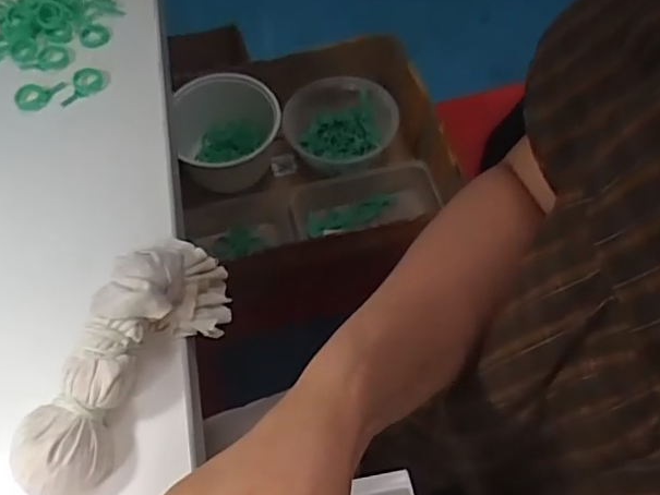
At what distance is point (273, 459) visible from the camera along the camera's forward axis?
0.721 feet

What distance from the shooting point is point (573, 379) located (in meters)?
0.249

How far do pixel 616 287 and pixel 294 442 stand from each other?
12.8cm

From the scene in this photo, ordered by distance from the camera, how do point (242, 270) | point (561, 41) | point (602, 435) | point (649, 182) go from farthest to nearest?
point (242, 270), point (561, 41), point (602, 435), point (649, 182)

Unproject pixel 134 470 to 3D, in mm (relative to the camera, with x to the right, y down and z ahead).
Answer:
(-108, 123, 330)

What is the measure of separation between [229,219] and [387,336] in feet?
1.623

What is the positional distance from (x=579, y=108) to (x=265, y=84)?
1.759 ft

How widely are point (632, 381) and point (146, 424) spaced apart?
24.8cm

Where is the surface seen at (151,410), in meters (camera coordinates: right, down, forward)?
(-0.103, 0.094, 0.348)

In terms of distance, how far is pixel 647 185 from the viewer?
0.699 feet

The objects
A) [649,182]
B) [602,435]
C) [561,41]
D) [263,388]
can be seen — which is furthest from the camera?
[263,388]

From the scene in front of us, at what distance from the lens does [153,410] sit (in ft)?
1.141

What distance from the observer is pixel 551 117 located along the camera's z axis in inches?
11.79

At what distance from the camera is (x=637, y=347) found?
0.223 metres

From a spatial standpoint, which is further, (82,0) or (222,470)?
(82,0)

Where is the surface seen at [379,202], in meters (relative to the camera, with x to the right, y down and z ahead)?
(0.057, -0.052, 0.744)

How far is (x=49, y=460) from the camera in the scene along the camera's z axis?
30.0 centimetres

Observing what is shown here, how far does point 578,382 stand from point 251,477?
132 millimetres

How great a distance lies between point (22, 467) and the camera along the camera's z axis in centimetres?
30.4

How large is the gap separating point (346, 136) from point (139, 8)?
30.5 centimetres

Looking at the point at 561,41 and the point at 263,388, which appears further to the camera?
the point at 263,388

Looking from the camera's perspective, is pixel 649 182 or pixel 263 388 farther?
pixel 263 388

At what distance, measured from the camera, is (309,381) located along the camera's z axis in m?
0.244
